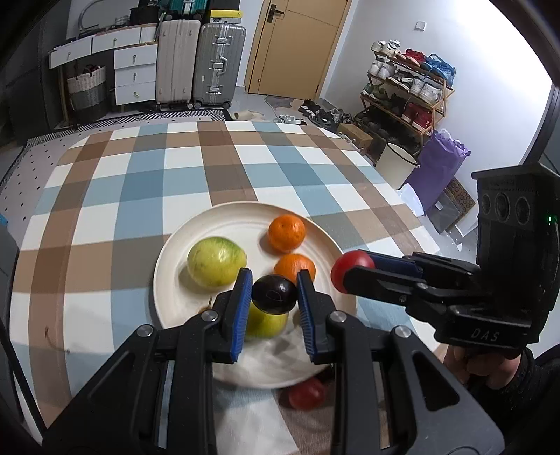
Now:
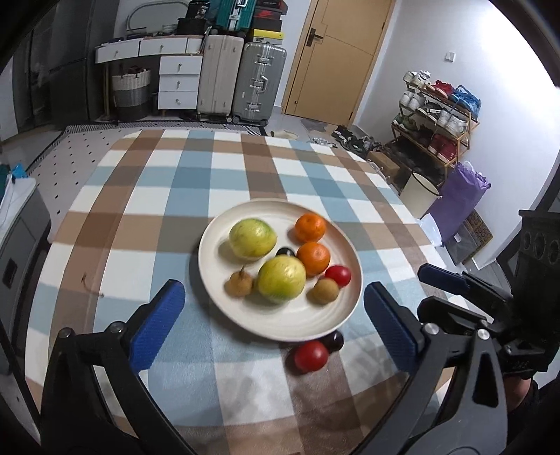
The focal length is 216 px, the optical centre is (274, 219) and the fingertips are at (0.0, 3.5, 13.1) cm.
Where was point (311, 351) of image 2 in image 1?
[306, 391]
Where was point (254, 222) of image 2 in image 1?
[216, 243]
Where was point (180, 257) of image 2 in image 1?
[137, 291]
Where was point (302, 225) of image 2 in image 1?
[276, 232]
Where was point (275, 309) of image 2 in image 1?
[256, 350]
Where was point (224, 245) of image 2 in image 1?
[184, 272]
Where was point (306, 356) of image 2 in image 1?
[300, 396]
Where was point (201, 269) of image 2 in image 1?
[158, 309]
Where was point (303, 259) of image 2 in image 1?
[283, 277]
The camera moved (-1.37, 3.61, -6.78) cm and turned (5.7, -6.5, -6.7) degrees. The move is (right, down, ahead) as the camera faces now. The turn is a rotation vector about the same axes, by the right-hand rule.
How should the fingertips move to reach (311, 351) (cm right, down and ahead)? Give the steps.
Same point in image 1: (306, 391)
Lens distortion: too large to triangulate
Depth ≈ 20.0 cm
Right of the camera ≈ 4.1 cm
Down from the camera ≈ 14.3 cm
Offset = (right, down, depth) − fingertips = (4.1, 14.3, 20.0) − (0.0, 3.5, 13.1) = (4.1, 10.8, 6.9) cm
Would closing now pinch that exact spot? no
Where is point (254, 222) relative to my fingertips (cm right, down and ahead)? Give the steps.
Same point in image 1: (216, 243)
Lens distortion: small
With the camera's turn undone = (216, 243) rotated by (-5.7, 6.5, 6.7) degrees = (237, 259)
Disparity in y = 259 − 222 = 37 px
Pixels from centre = 259 − 219 = 40 px
Depth = (focal length × move down − pixels from centre × move ahead) / disparity = (216 × 3.61 − 40 × (-6.78)) / 37 = (779.76 − (-271.2)) / 37 = 1050.96 / 37 = 28.4 cm
Right of the camera = (x − centre x) × depth / focal length = (254 − 274) × 28.4 / 216 = -2.6 cm
Down from the camera = (y − centre y) × depth / focal length = (222 − 219) × 28.4 / 216 = 0.4 cm
Offset = (right, down, depth) − fingertips = (-2.6, 0.4, 28.4) − (0.0, 3.5, 13.1) = (-2.6, -3.1, 15.3) cm
Would closing now pinch that exact spot? no
